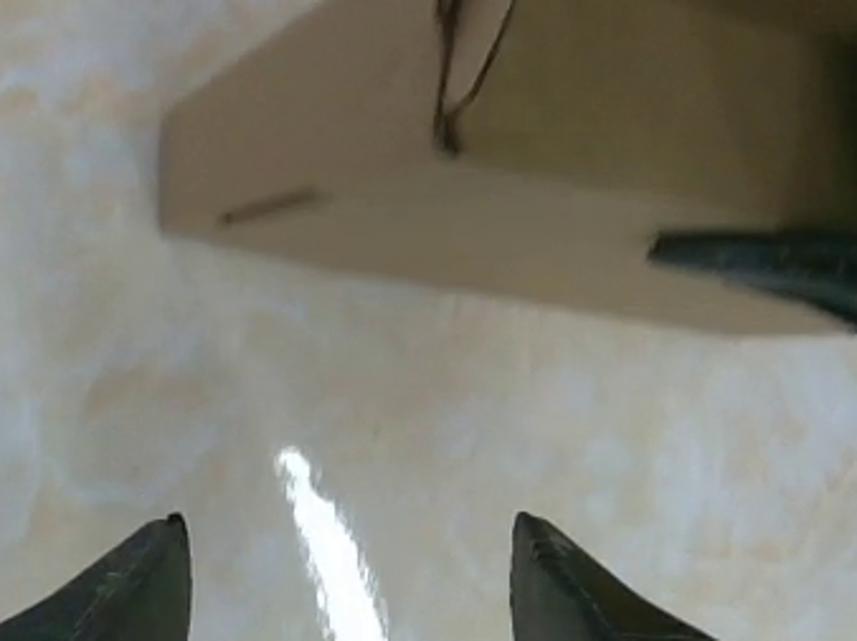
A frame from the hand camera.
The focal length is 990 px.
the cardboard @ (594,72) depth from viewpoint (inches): 5.2
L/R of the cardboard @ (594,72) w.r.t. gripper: right
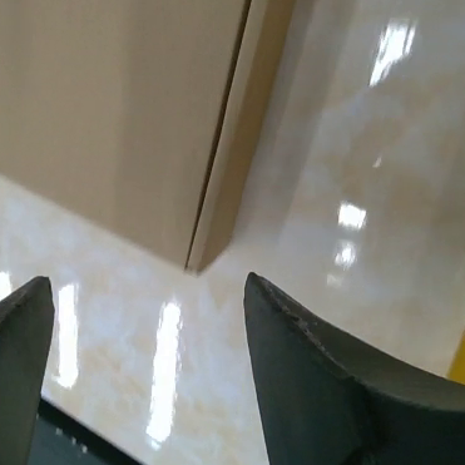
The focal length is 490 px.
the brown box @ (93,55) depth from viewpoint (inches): 7.2
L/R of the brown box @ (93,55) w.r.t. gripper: left
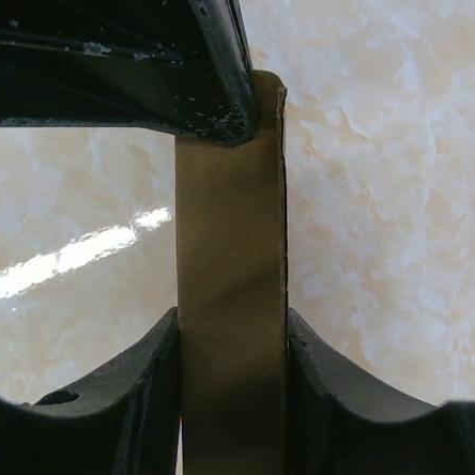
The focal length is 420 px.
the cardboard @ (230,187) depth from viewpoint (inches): 4.6
